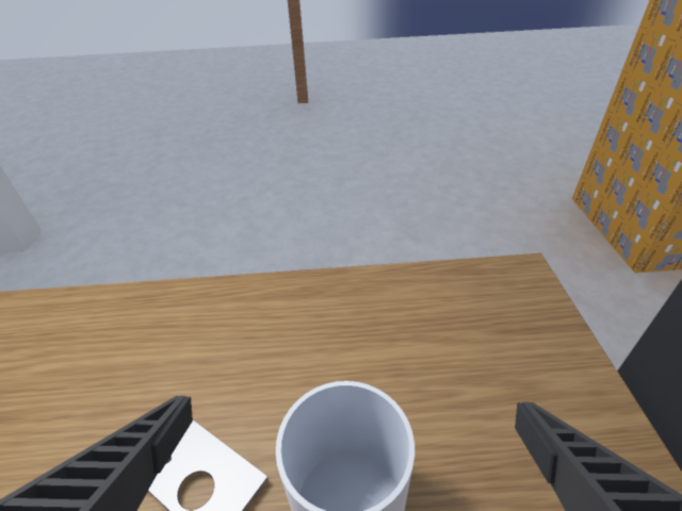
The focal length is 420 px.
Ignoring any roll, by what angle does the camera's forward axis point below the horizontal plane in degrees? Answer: 42
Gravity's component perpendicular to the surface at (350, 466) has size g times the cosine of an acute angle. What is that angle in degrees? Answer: 0
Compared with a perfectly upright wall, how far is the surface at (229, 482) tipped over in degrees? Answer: 90
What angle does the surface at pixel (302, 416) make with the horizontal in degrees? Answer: 90
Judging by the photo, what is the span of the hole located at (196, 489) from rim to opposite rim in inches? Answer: 1.2
